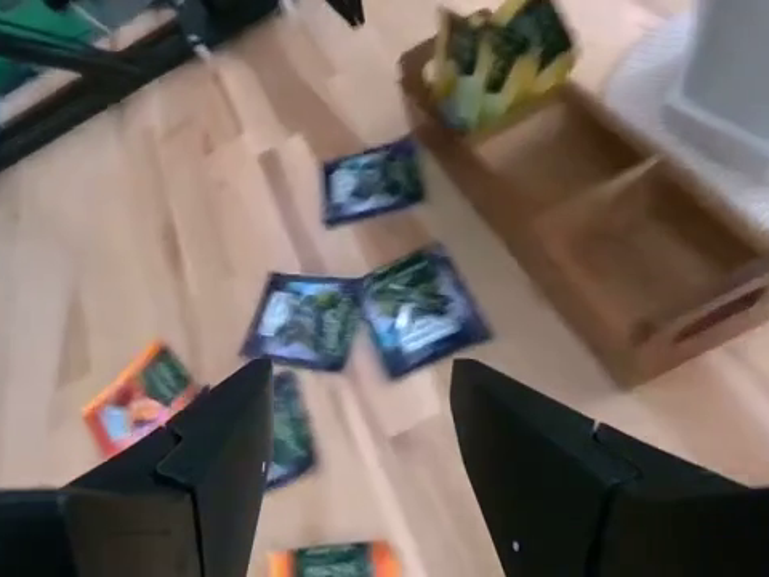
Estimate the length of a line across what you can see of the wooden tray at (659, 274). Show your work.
True span ≈ 24.3 cm
Edge pixels: (403, 88), (735, 335)
Span in pixels = √((735 − 403)² + (335 − 88)²) = 414 px
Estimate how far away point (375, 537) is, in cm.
26.0
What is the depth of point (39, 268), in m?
0.487
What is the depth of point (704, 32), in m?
0.241
